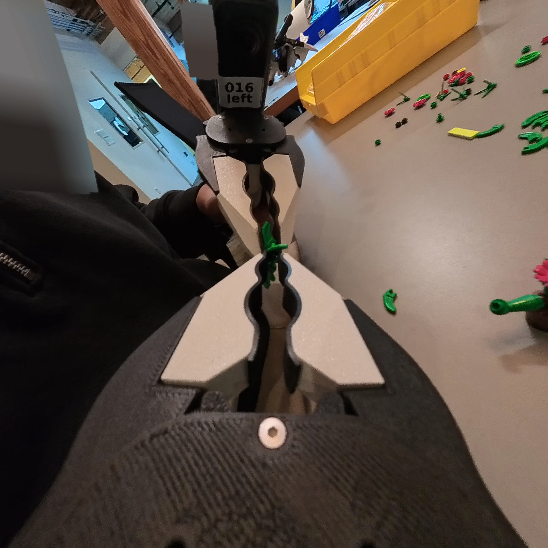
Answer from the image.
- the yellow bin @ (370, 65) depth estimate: 40.9 cm
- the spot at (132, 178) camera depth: 370.7 cm
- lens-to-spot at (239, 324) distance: 8.2 cm
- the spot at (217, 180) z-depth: 17.7 cm
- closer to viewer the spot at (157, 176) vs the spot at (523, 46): The spot at (523, 46)
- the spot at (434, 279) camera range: 15.7 cm
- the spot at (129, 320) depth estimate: 18.9 cm
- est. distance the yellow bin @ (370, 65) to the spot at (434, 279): 45.6 cm
